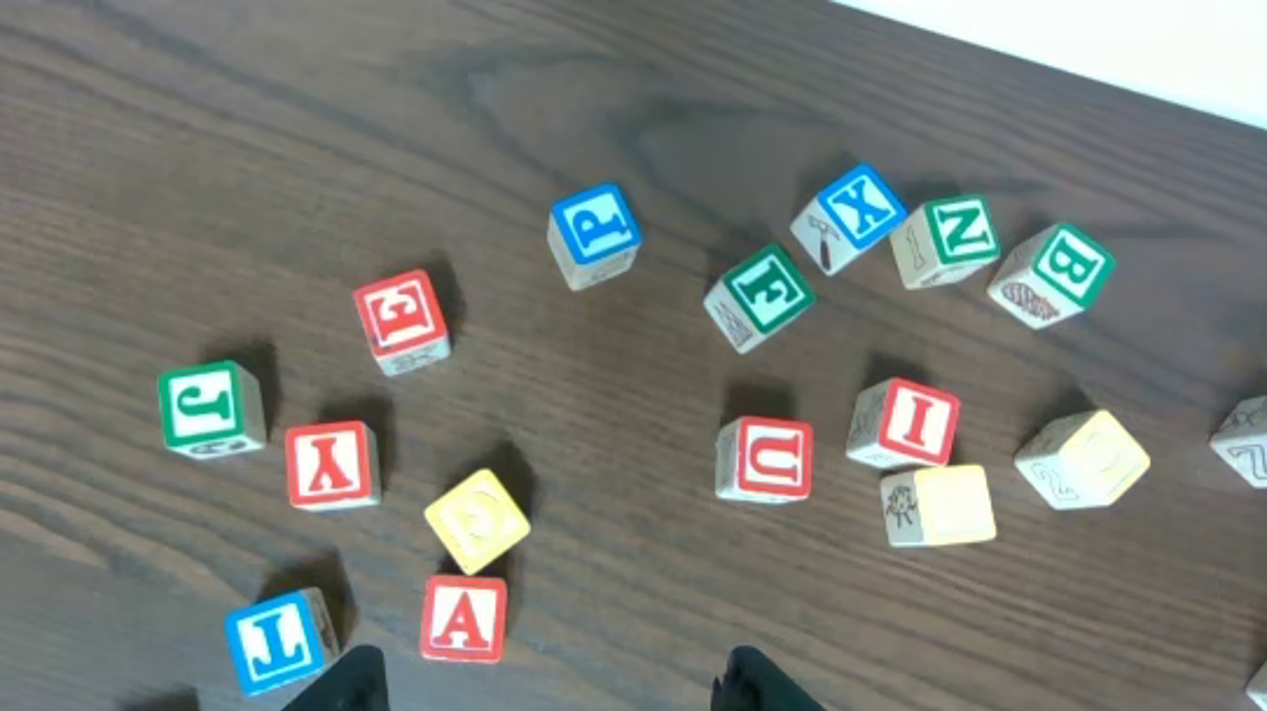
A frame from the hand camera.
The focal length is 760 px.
Prompt: Told to pick the object farther left in the photo, which should the robot choose: the blue-lettered cube at (852, 218) or the yellow cube at (478, 522)?
A. the yellow cube B. the blue-lettered cube
Response: A

Prompt: If the yellow cube at (478, 522) were moved to the other side of the blue-lettered cube at (852, 218), which way would it travel in the picture, left or right?
A. right B. left
Response: A

